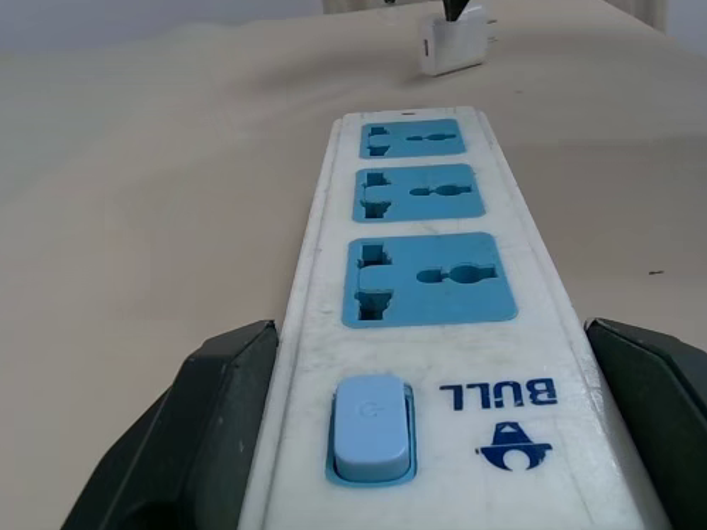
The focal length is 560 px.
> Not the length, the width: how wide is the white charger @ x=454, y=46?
around 29 millimetres
